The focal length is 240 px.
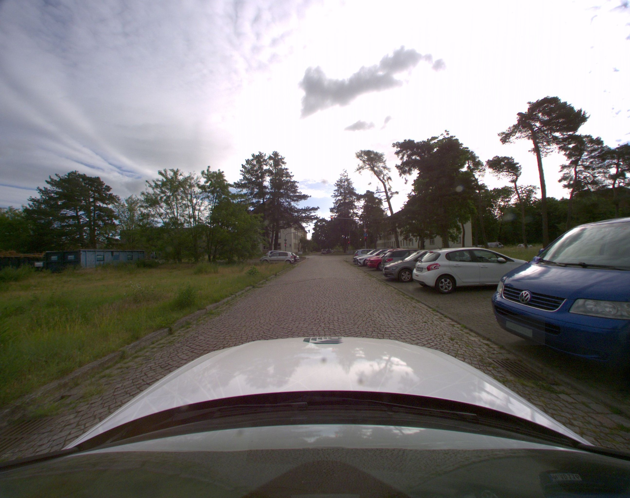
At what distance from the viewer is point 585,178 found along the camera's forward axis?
142 ft

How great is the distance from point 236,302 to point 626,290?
800 centimetres

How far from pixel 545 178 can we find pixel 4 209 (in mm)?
98161

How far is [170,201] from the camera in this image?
23.0 metres

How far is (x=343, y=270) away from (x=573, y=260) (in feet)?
47.8

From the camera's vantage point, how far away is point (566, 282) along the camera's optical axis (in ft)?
9.49

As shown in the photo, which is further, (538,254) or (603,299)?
(538,254)

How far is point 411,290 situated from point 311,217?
36.5 m

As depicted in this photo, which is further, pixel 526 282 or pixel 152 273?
pixel 152 273

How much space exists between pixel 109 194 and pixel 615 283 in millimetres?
73414

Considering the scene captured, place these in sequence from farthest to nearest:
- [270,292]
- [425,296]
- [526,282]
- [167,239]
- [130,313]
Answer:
[167,239] > [270,292] > [425,296] > [130,313] > [526,282]

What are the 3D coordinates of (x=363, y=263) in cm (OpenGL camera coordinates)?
(393, -143, -2088)

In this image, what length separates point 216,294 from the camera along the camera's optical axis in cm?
773

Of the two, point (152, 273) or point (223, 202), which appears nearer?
point (152, 273)

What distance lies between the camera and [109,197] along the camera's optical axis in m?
53.7

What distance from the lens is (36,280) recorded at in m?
13.2

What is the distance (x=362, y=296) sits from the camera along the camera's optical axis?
758cm

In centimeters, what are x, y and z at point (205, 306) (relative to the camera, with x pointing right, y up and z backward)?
(-321, -162, -661)

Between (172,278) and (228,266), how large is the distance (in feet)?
25.6

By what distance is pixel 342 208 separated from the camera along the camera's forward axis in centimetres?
7133

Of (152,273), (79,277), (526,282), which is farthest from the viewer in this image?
(152,273)

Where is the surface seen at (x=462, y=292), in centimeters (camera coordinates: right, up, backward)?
(474, -146, -781)

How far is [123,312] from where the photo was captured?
5.91 meters
